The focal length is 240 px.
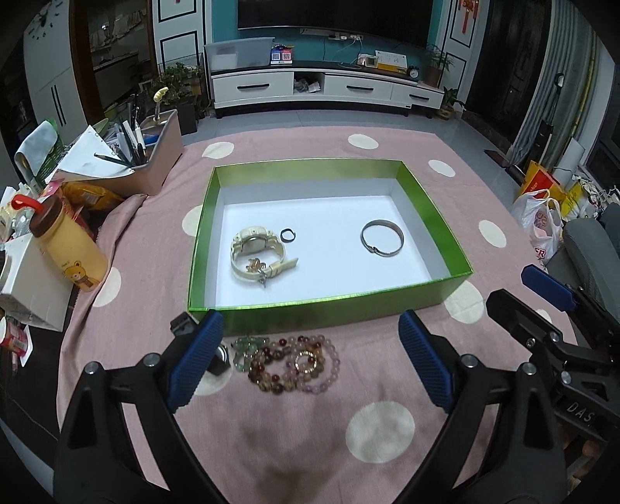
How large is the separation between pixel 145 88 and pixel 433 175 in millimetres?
3858

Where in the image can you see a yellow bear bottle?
(74,248)

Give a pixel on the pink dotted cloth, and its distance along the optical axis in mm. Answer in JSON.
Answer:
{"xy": [379, 430], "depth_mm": 174}

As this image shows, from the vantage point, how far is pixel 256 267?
0.854ft

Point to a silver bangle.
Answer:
(383, 237)

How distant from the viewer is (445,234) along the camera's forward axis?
9.74 inches

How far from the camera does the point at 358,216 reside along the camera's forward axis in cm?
34.6

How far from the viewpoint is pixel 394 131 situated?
21.94 inches

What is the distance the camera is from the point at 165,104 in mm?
1328

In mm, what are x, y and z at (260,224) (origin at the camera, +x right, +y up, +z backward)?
(-68, 29, -325)

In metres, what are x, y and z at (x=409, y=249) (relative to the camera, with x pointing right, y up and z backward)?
(0.138, -0.005, -0.312)

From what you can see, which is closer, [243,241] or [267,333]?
[267,333]

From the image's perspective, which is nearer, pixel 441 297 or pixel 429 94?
pixel 441 297

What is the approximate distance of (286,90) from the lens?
1514 mm

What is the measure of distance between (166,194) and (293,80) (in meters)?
1.583

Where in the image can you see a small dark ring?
(288,234)

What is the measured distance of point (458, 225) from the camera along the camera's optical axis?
35.5 cm

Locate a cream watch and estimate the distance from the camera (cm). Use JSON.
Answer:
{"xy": [256, 252], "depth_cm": 29.5}

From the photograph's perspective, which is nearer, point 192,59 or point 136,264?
point 136,264

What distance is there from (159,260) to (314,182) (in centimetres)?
24.6

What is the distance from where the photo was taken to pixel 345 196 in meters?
0.369

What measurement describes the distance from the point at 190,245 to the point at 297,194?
0.172 metres

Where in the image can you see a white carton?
(31, 286)
